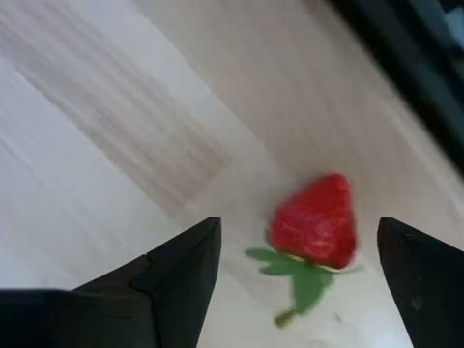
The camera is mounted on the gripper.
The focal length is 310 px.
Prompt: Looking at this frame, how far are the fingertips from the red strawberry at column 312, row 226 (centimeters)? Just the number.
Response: 0.6

